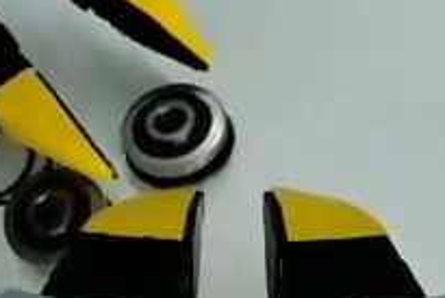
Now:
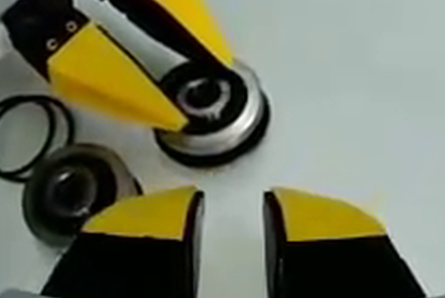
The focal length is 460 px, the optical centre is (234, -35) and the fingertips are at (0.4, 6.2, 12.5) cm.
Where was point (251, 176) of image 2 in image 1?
[224, 192]
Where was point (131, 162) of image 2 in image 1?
[103, 185]
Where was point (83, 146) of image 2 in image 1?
[60, 170]
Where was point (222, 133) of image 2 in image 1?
[190, 155]
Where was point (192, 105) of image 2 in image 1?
[159, 130]
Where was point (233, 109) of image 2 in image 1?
[198, 133]
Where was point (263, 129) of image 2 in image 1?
[229, 150]
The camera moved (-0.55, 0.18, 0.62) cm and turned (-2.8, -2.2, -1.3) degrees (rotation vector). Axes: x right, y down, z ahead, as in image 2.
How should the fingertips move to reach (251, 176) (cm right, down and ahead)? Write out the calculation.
Same point in image 1: (224, 192)
Lens distortion: too large to triangulate
Depth by eye ≈ 15.2 cm
Right of the camera ≈ 0.6 cm
Down from the camera ≈ 7.5 cm
From the fingertips = (right, down, depth) - fingertips = (0.6, 7.5, 15.2) - (0.4, 6.2, 12.5) = (0.2, 1.3, 2.7) cm
Would the fingertips close on that exact spot? no
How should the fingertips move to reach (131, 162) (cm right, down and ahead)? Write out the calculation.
Same point in image 1: (103, 185)
Lens distortion: too large to triangulate
Depth by eye ≈ 16.2 cm
Right of the camera ≈ -3.9 cm
Down from the camera ≈ 7.5 cm
From the fingertips = (right, down, depth) - fingertips = (-3.9, 7.5, 16.2) - (0.4, 6.2, 12.5) = (-4.3, 1.3, 3.7) cm
Would the fingertips close on that exact spot? no
